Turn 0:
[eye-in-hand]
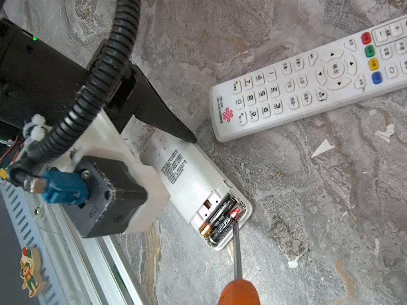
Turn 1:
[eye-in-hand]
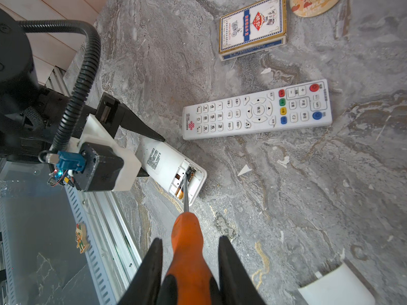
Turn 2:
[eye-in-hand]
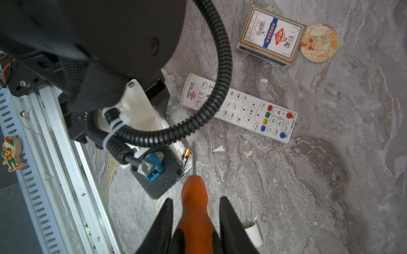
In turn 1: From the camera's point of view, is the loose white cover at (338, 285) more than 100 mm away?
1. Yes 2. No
1
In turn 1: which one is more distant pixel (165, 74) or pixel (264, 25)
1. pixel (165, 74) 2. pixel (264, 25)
1
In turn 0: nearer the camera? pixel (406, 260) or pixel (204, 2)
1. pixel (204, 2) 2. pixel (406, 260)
2
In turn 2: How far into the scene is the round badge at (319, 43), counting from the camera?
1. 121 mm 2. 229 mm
2
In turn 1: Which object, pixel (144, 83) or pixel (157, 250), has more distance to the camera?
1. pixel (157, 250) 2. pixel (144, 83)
2
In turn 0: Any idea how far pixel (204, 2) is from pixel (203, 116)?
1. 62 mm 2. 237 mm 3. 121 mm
3
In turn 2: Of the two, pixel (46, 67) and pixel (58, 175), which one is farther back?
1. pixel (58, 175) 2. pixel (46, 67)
1
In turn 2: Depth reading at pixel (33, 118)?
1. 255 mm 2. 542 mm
1
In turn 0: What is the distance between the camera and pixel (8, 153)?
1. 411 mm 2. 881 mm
1
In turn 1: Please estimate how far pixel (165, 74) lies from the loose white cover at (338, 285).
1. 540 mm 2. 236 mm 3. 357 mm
3
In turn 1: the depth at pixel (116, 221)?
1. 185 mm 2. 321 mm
2
